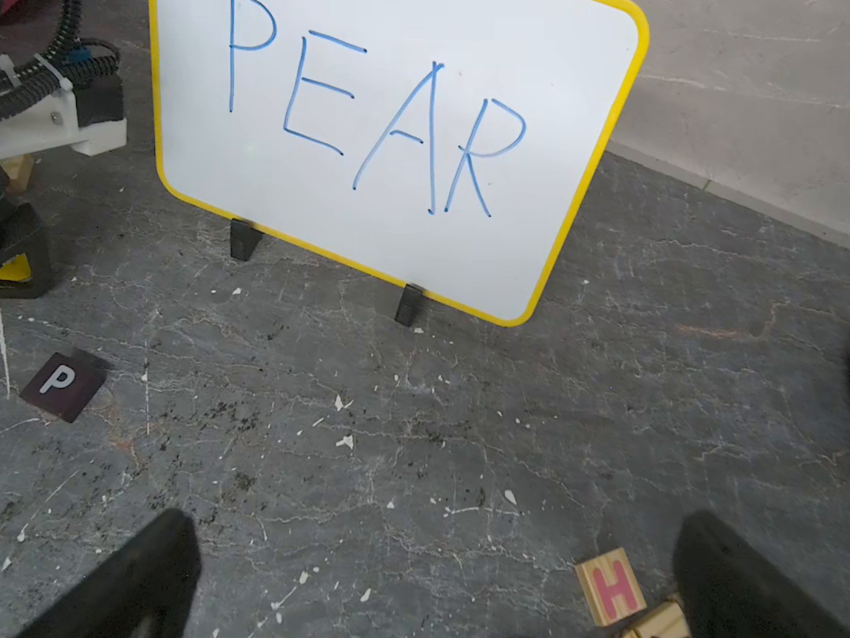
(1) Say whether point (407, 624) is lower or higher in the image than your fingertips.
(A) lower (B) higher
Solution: (A) lower
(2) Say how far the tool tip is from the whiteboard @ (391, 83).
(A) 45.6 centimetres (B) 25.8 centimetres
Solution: (B) 25.8 centimetres
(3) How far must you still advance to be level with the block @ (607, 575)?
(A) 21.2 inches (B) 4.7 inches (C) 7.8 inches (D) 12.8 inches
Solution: (B) 4.7 inches
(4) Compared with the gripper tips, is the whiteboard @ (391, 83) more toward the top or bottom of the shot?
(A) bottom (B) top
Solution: (B) top
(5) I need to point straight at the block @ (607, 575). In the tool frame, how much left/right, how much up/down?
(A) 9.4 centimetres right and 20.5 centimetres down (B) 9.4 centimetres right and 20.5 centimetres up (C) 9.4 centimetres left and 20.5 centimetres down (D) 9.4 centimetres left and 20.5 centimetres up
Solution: (A) 9.4 centimetres right and 20.5 centimetres down
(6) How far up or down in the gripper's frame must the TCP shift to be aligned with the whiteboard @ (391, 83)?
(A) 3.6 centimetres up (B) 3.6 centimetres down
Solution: (A) 3.6 centimetres up
